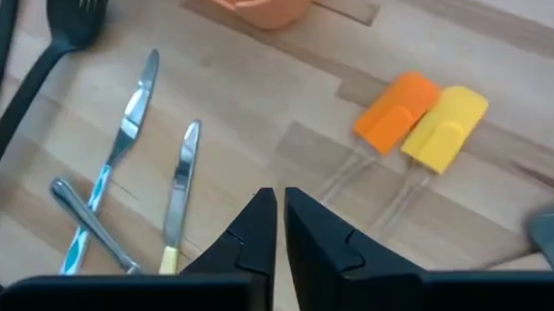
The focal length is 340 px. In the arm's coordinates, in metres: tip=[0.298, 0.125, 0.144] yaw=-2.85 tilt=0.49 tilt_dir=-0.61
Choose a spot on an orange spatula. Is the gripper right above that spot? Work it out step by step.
Orange spatula: pixel (398, 113)
Going straight down, the gripper lands at: (332, 176)
Offset right in the image ≈ 0.046 m
Offset up in the image ≈ 0.047 m
Image right, in the arm's axes = (cos(yaw), sin(yaw)) = (cos(-2.85), sin(-2.85)) = (-0.958, -0.287)
Image up, in the arm's axes = (-sin(yaw), cos(yaw)) = (0.287, -0.958)
Move = offset right × image right + offset up × image up = 0.046 × (-0.958, -0.287) + 0.047 × (0.287, -0.958) = (-0.031, -0.058) m
Target = tip + move = (0.298, 0.125) + (-0.031, -0.058) = (0.267, 0.067) m
Length of the move = √((-0.031)² + (-0.058)²) = 0.066 m
Lined up (within 0.02 m)? 0.066 ≥ 0.02, so no
